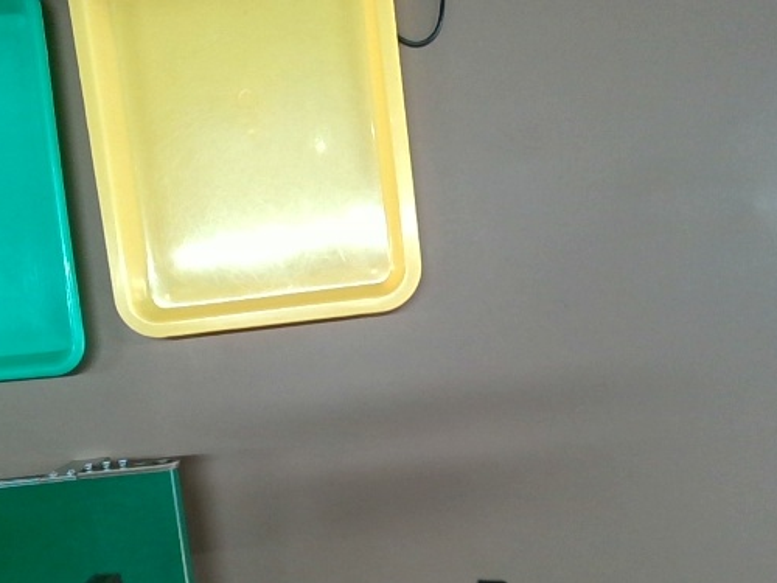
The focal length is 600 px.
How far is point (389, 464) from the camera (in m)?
0.551
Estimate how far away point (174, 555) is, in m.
0.502
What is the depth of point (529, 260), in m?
0.529
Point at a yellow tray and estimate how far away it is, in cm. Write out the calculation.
Location: (249, 117)
Edge pixels: (96, 171), (406, 138)
Apparent size = √((406 - 96)² + (171 - 138)²) = 312 px
Physical size ≈ 26.2 cm
Distance from the camera = focal length · physical size / apparent size = 600 · 26.2 / 312 = 50.4 cm
